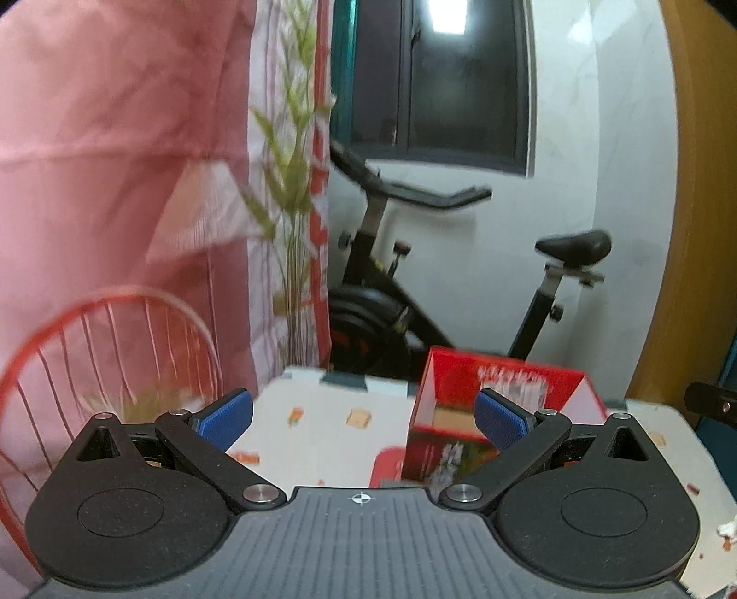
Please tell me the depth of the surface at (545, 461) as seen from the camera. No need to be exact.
approximately 7 centimetres
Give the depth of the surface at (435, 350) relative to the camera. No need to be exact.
approximately 61 centimetres
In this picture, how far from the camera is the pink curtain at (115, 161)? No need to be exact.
approximately 26 centimetres
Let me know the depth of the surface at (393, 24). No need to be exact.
approximately 112 centimetres
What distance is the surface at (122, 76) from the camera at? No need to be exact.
approximately 22 centimetres
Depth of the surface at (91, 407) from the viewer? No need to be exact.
approximately 26 centimetres
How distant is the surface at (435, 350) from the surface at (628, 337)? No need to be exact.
approximately 64 centimetres
